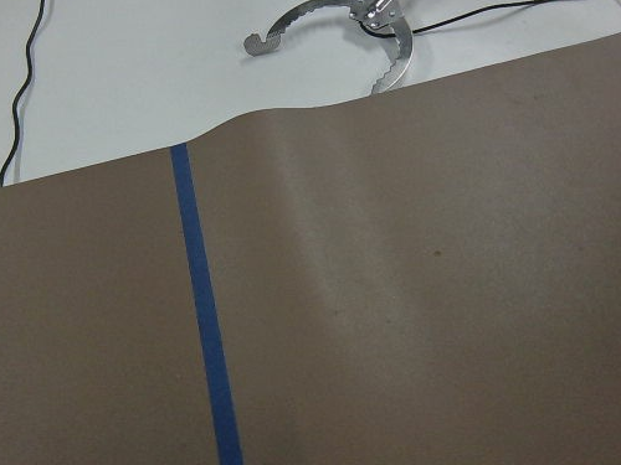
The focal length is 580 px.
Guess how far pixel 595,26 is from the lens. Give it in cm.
Depth: 52.4 centimetres.
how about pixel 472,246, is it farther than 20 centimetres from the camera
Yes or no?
Yes
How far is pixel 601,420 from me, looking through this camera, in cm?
It's 25.0 centimetres away.
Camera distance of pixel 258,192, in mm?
Depth: 325 millimetres.
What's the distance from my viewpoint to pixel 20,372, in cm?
Maybe 28.2 centimetres.
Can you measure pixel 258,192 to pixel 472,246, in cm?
Around 11.9 centimetres, point to point.
